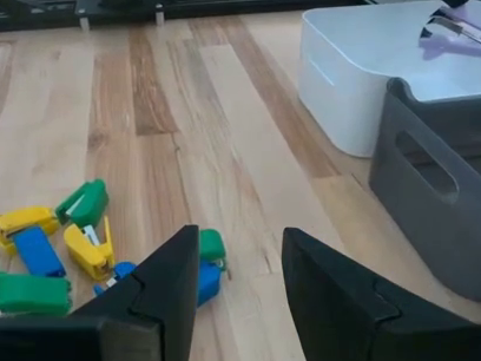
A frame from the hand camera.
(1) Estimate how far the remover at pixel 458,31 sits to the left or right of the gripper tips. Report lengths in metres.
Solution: That's 0.205 metres to the right.
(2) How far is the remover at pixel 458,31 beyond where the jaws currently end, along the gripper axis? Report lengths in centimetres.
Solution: Approx. 25.3 centimetres.
